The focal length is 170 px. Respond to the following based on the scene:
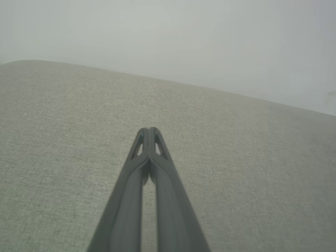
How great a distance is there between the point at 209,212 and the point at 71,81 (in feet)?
1.16

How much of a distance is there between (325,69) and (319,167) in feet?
1.91

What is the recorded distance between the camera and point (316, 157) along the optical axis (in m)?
0.32

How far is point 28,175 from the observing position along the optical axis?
17.7 centimetres

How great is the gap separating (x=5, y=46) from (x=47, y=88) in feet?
1.81

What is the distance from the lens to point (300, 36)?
1.940ft

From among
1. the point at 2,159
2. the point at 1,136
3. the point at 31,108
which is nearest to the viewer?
the point at 2,159

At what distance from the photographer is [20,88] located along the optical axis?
0.29m

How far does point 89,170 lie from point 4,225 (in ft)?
0.29

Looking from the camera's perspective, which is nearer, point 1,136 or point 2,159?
point 2,159

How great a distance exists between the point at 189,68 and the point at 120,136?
19.47 inches

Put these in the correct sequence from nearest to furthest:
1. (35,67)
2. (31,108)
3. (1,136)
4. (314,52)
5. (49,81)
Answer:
(1,136)
(31,108)
(49,81)
(35,67)
(314,52)

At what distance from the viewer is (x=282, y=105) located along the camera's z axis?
1.613 ft

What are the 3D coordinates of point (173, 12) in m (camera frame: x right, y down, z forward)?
(0.020, -0.368, 0.540)

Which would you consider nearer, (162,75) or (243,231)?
(243,231)

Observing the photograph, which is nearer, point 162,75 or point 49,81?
point 49,81

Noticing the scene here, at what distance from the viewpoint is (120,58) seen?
0.63 m

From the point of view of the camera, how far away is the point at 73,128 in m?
0.24

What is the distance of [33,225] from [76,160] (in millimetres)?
76

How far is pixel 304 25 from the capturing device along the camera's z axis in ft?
1.87

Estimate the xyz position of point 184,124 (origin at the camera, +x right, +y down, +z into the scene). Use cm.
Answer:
(3.0, -0.3, 30.6)

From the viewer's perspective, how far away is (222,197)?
21.7cm

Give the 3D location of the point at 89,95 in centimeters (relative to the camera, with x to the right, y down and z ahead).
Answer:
(-15.0, -5.8, 31.5)
